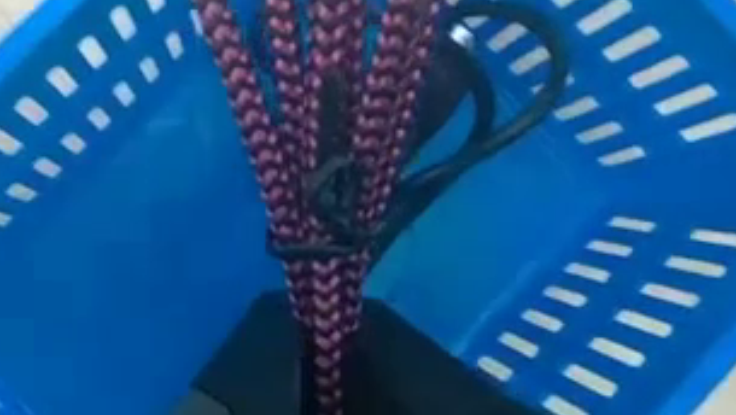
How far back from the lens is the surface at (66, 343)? It's 6.3 in away.
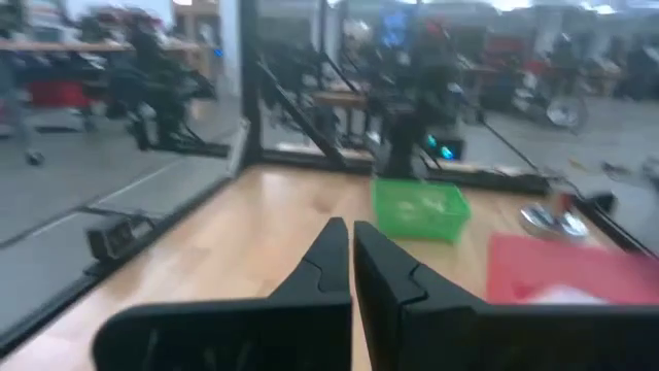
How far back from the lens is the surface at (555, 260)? It's 16.4 in away.
